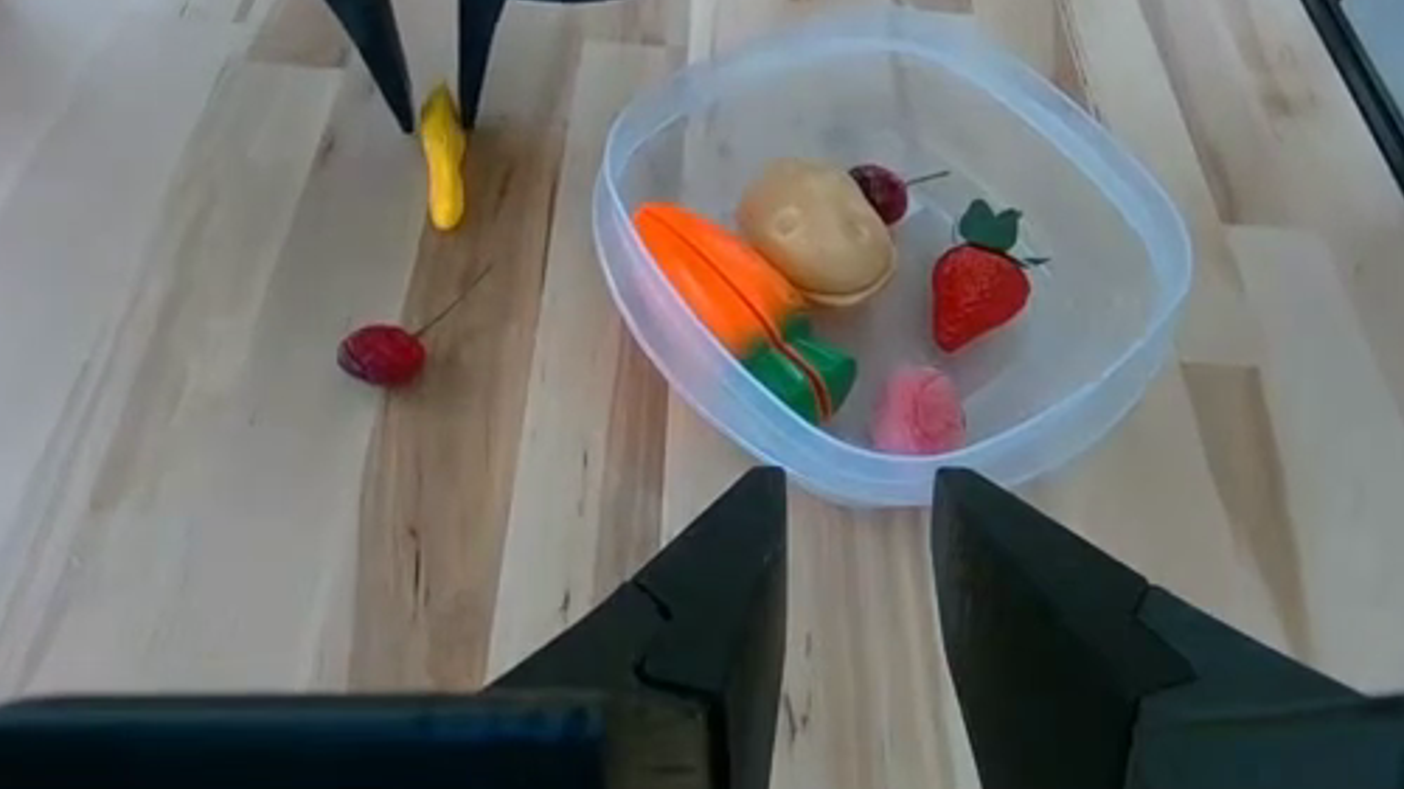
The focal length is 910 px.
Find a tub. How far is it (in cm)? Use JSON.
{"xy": [1121, 209], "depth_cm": 34.5}
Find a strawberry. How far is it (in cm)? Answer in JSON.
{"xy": [978, 290], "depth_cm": 28.9}
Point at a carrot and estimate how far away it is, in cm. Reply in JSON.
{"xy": [717, 279], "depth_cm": 27.1}
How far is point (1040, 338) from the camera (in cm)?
32.6
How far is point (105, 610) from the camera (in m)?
0.239
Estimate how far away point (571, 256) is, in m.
0.320
